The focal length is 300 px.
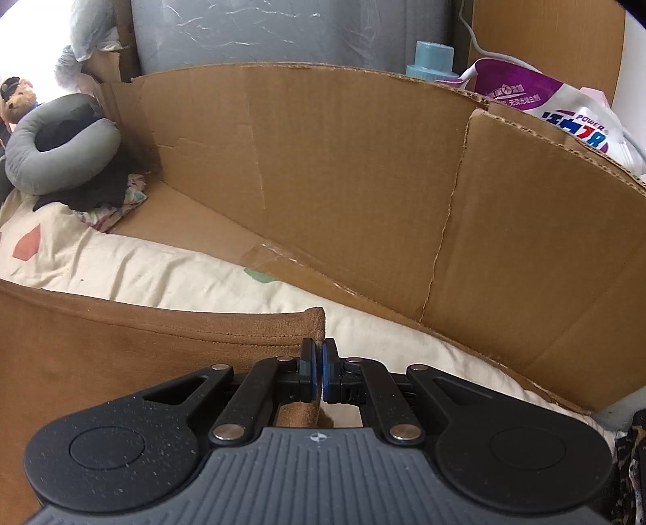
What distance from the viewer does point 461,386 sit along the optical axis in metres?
0.078

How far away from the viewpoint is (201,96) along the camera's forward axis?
286 mm

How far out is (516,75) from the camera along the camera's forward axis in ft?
0.477

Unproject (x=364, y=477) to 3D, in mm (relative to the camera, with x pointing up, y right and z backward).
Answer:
(-36, 8, -46)

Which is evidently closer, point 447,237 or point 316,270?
point 447,237

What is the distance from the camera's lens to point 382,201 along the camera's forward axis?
216 mm

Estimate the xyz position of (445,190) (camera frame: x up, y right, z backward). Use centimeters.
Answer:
(5.4, 7.7, -17.3)

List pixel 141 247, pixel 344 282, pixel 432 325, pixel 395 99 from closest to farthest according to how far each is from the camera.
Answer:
1. pixel 395 99
2. pixel 432 325
3. pixel 344 282
4. pixel 141 247

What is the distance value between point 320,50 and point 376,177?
0.141m

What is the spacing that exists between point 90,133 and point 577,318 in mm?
684

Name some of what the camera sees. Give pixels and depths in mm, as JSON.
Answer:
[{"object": "brown corrugated cardboard wall", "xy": [363, 181], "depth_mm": 217}]

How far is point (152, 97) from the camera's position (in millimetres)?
347

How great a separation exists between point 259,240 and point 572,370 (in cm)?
36.9

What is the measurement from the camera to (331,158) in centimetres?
22.5

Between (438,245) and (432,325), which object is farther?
(432,325)

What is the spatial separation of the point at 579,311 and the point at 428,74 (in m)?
0.225

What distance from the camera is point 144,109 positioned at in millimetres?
380

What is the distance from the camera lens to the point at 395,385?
8.0 centimetres
